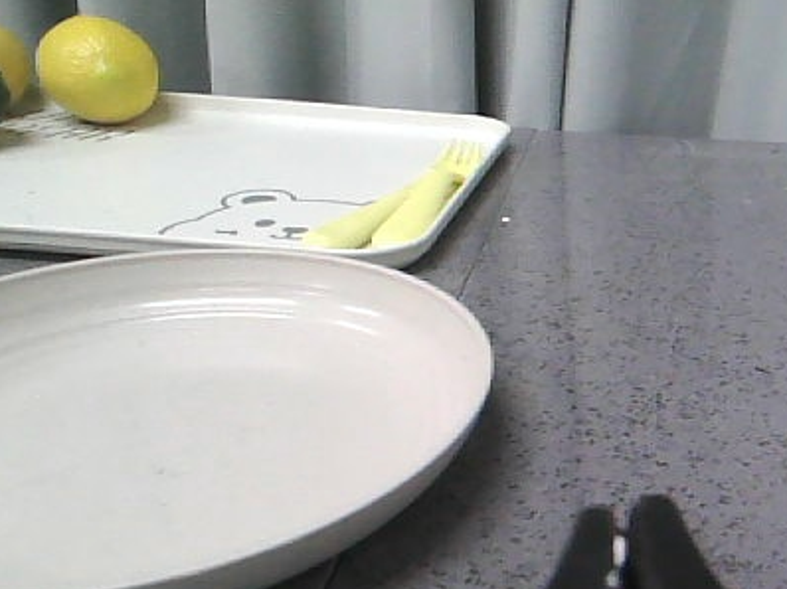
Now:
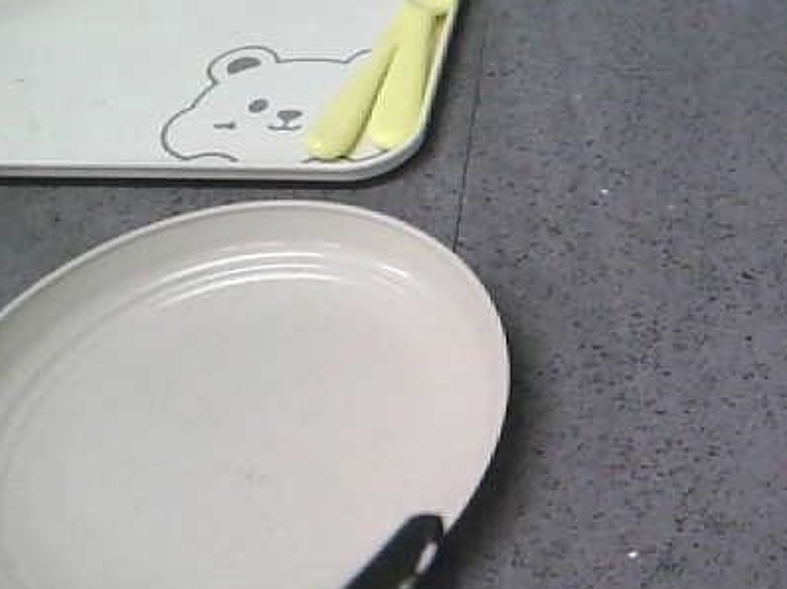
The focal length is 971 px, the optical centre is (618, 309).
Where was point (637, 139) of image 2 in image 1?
[647, 273]
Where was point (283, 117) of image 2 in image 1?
[288, 231]
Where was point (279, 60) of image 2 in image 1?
[295, 199]
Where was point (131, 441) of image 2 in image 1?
[31, 440]
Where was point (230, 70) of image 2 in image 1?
[244, 201]
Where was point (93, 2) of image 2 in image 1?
[126, 156]
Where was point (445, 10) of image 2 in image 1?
[464, 179]
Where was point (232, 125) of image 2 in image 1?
[234, 232]
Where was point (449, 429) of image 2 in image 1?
[412, 446]
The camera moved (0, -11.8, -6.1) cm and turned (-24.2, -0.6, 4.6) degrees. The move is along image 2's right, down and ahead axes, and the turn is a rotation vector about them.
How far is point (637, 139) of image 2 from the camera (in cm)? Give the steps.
Match in image 1: (647, 273)
Lens distortion: small
With the camera's turn undone = (647, 273) rotated by (24.2, 0.6, -4.6) degrees = (640, -174)
Parallax in y = -174 - 139 = -313 px
Pixels from centre = -174 - 309 = -483 px
Depth = (focal length * move down - pixels from centre * move ahead) / parallax = (971 * (-11.8) - (-483) * (-6.1)) / (-313) = (-11457.8 - 2946.3) / (-313) = -14404.1 / (-313) = 46.0 cm
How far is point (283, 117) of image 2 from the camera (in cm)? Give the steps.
Match in image 1: (288, 231)
Lens distortion: small
With the camera's turn undone = (288, 231) rotated by (24.2, 0.6, -4.6) degrees = (234, -191)
Parallax in y = -191 - 117 = -308 px
Pixels from centre = -191 - 309 = -500 px
Depth = (focal length * move down - pixels from centre * move ahead) / parallax = (971 * (-11.8) - (-500) * (-6.1)) / (-308) = (-11457.8 - 3050) / (-308) = -14507.8 / (-308) = 47.1 cm
